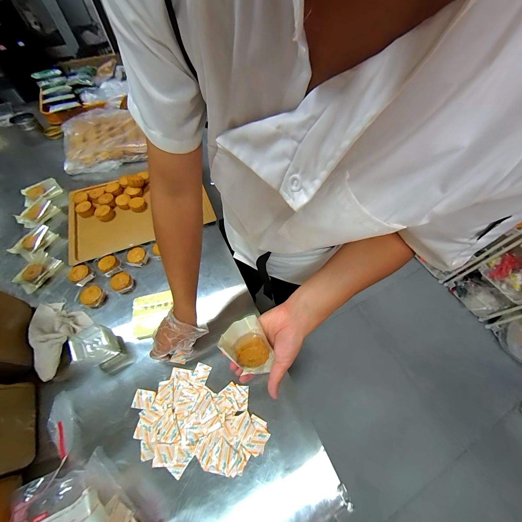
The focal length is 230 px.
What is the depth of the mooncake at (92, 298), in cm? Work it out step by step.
Edge pixels: (78, 296), (107, 296)
Physical size ≈ 7.4 cm
Size in pixels = 107 - 78 = 29 px
Distance from the camera = focal length * physical size / size in pixels = 230 * 7.4 / 29 = 58.7 cm
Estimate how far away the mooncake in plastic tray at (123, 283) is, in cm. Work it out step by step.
Edge pixels: (109, 282), (134, 282)
Physical size ≈ 6.7 cm
Size in pixels = 134 - 109 = 25 px
Distance from the camera = focal length * physical size / size in pixels = 230 * 6.7 / 25 = 61.6 cm
